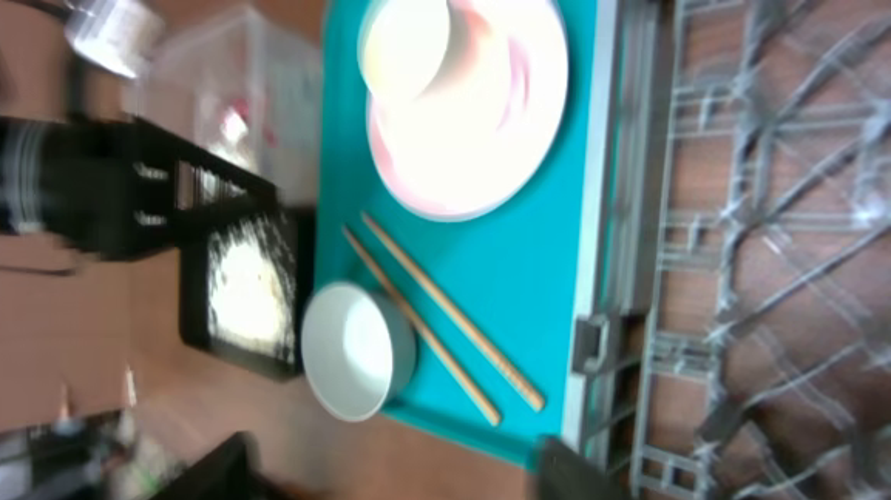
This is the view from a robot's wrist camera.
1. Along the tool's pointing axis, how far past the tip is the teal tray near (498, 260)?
28.7 cm
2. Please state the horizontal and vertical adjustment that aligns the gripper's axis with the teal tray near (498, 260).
8.0 cm to the right, 7.9 cm down
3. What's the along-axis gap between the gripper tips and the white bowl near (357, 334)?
35.1 cm
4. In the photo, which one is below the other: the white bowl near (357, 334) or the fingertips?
The fingertips
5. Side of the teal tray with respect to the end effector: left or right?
Right
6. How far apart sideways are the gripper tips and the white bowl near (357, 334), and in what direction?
3.7 cm to the left
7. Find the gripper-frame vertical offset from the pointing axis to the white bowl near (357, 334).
18.4 cm down
